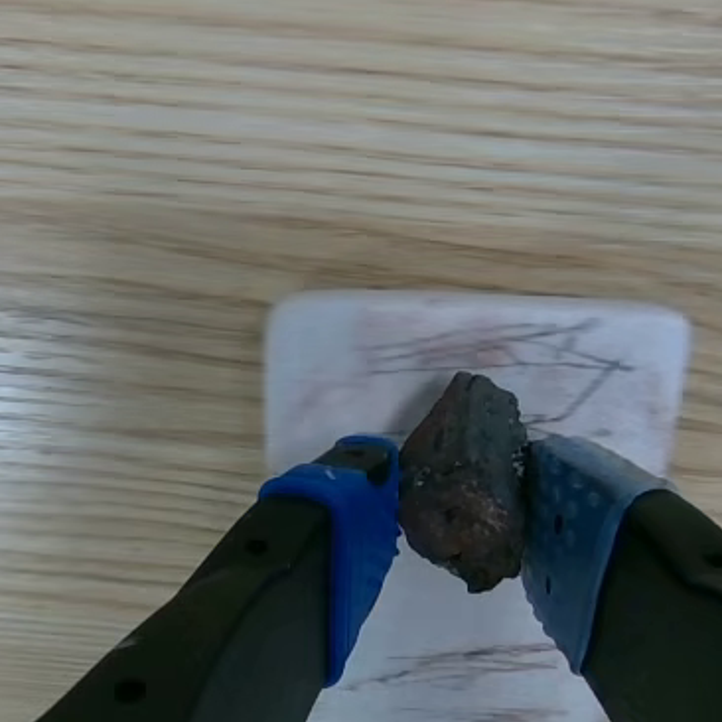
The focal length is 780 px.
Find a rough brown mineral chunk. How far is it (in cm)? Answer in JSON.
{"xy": [464, 464], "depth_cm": 12.4}
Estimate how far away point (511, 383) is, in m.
0.116
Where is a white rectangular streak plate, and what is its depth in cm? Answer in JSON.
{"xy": [377, 377], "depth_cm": 11.6}
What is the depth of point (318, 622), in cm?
11.0
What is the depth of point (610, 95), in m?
0.109
